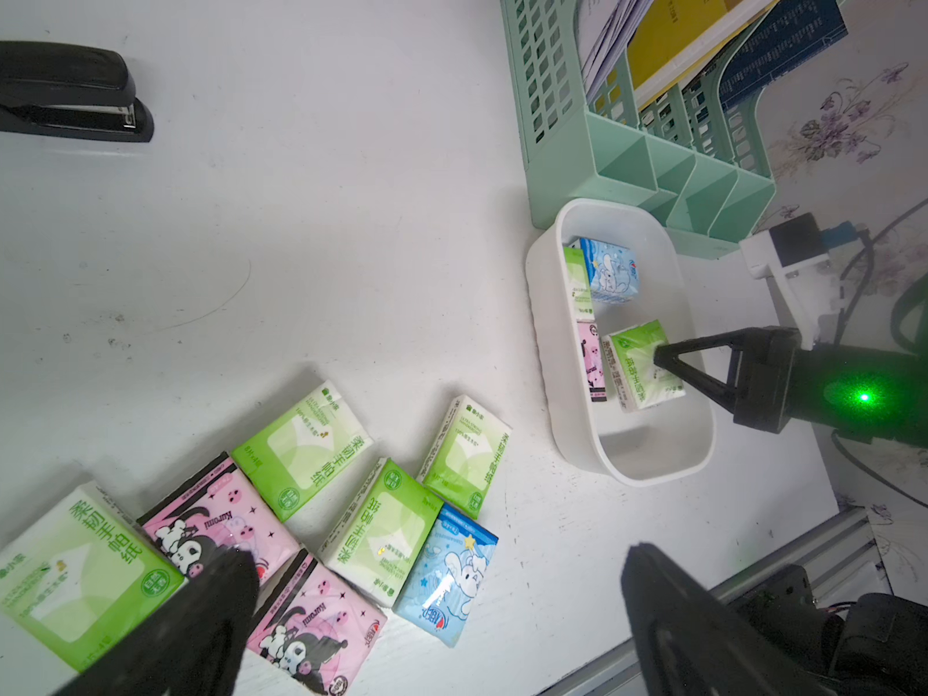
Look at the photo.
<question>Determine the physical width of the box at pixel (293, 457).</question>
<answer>0.050 metres.</answer>
